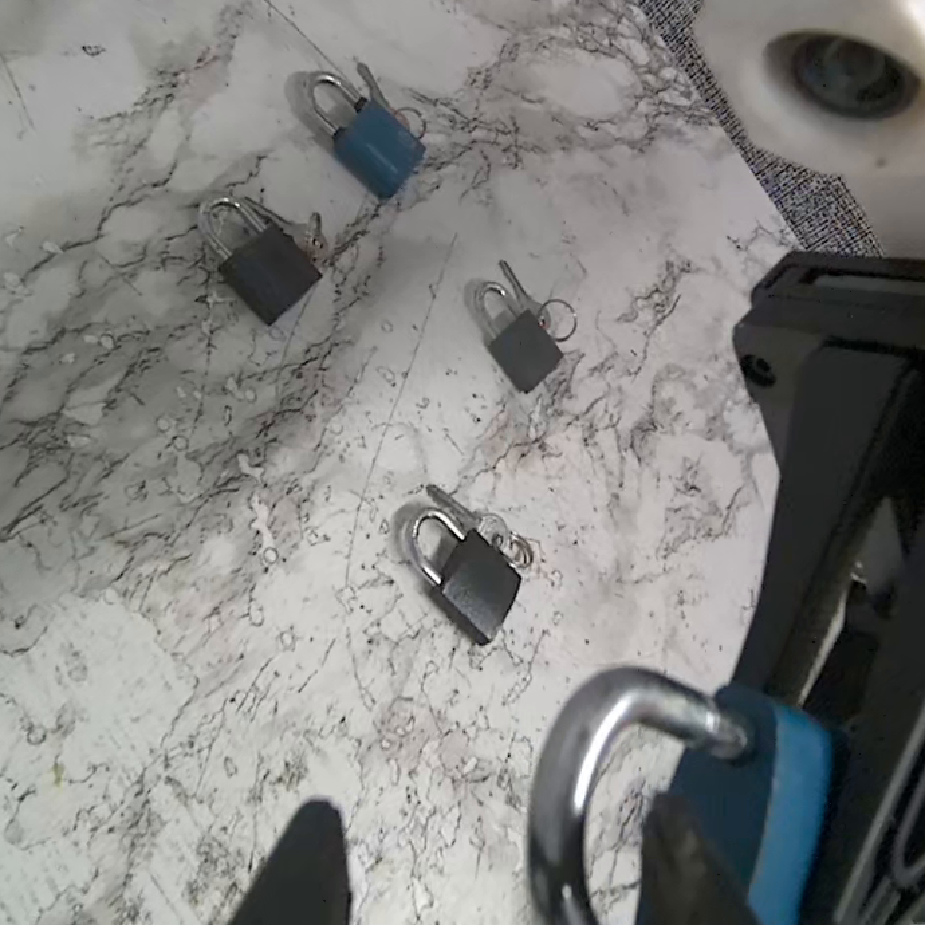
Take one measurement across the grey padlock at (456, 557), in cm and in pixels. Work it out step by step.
Physical size ≈ 5.0 cm
Opposite edges: (421, 511), (504, 620)
Size in pixels = sqrt((504 - 421)^2 + (620 - 511)^2) = 137 px
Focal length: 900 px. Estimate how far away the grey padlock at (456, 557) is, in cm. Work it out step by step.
Depth = focal length * physical size / size in pixels = 900 * 5.0 / 137 = 32.8 cm
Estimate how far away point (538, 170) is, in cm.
50.7
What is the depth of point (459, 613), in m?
0.337
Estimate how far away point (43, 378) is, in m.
0.287
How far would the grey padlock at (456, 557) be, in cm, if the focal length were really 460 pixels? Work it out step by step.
Depth = focal length * physical size / size in pixels = 460 * 5.0 / 137 = 16.8 cm
